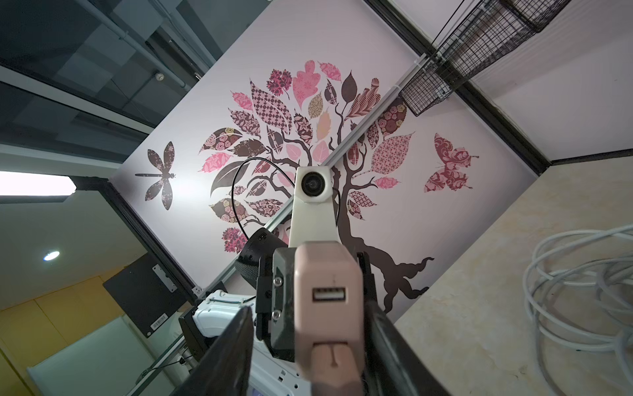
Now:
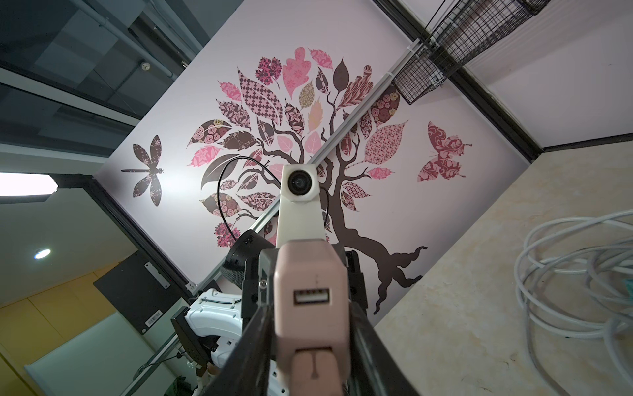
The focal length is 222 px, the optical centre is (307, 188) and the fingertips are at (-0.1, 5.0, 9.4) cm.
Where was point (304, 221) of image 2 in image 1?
[317, 223]
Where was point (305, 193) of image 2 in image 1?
[318, 194]
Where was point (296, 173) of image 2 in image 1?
[310, 175]
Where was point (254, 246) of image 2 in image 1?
[268, 244]
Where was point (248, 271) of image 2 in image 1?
[262, 268]
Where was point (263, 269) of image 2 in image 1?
[277, 267]
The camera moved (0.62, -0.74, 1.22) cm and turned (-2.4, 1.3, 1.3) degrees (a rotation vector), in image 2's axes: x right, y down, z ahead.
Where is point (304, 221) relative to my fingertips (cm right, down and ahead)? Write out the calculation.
Match in image 1: (317, 223)
Lens distortion: small
Without the rotation = (317, 223) rotated by (2.4, -1.3, -1.3) degrees = (313, 213)
Shift in x = 313 - 304 = 9 px, too small to triangulate
Depth by eye ≈ 19.6 cm
Right of the camera = (x - centre x) · depth / focal length = (304 - 307) · 19.6 / 222 = -0.3 cm
Down from the camera = (y - centre y) · depth / focal length = (221 - 188) · 19.6 / 222 = 2.9 cm
From the fingertips = (right, down, depth) - fingertips = (-0.3, 2.9, 19.6) - (-0.1, 5.0, 9.4) = (-0.2, -2.1, 10.2) cm
Between the fingers? no
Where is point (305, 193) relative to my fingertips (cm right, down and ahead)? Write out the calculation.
Match in image 1: (318, 194)
Lens distortion: small
Without the rotation = (318, 194) rotated by (2.4, -1.3, -1.3) degrees = (313, 185)
Shift in x = 313 - 305 = 8 px, too small to triangulate
Depth by eye ≈ 19.8 cm
Right of the camera = (x - centre x) · depth / focal length = (305 - 307) · 19.8 / 222 = -0.2 cm
Down from the camera = (y - centre y) · depth / focal length = (193 - 188) · 19.8 / 222 = 0.4 cm
From the fingertips = (right, down, depth) - fingertips = (-0.2, 0.4, 19.8) - (-0.1, 5.0, 9.4) = (-0.1, -4.6, 10.4) cm
Between the fingers? no
